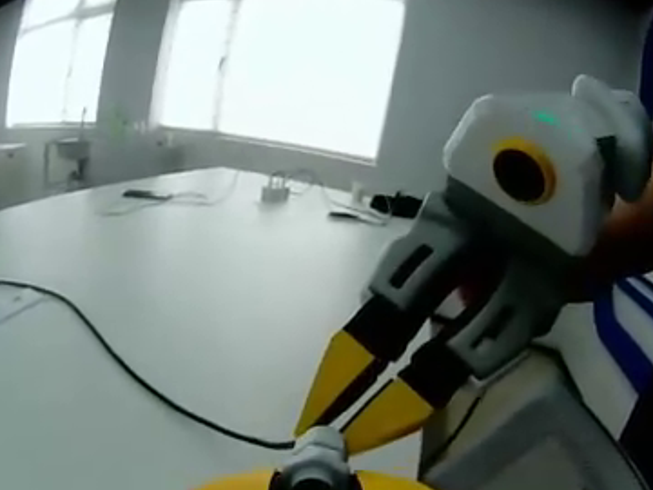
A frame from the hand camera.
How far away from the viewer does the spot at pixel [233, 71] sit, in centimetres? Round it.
263

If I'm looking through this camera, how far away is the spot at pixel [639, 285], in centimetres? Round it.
140

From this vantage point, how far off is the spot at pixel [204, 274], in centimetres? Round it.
68

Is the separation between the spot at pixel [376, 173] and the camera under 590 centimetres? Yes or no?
Yes

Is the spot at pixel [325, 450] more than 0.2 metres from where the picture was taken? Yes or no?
No

